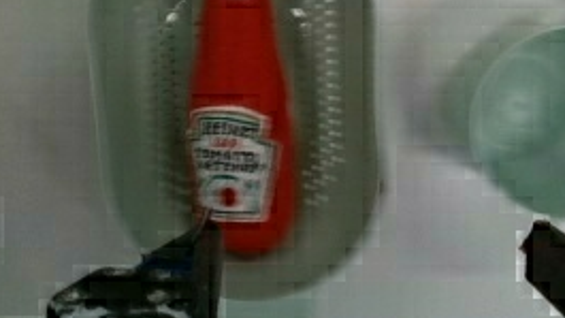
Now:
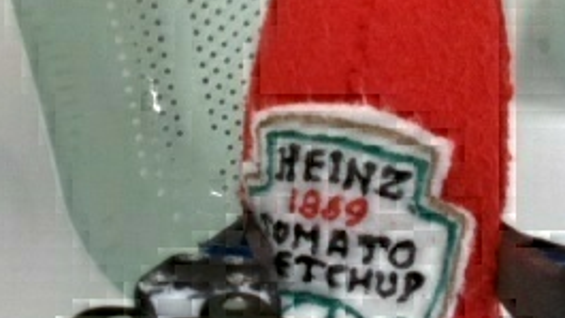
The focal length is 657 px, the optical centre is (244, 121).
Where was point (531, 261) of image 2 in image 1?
on the gripper
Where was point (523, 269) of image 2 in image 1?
on the gripper
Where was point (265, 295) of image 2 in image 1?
on the gripper
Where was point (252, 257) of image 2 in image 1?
on the gripper
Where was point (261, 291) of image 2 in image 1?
on the gripper
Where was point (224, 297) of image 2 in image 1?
on the gripper
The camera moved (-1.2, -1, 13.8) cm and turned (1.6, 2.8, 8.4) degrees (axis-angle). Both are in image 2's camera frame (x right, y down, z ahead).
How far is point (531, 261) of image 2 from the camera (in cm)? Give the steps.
Match in image 1: it moves with the camera, so can't triangulate
Estimated depth ≈ 14.2 cm
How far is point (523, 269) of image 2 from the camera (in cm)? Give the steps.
Match in image 1: it moves with the camera, so can't triangulate
Estimated depth ≈ 14.5 cm
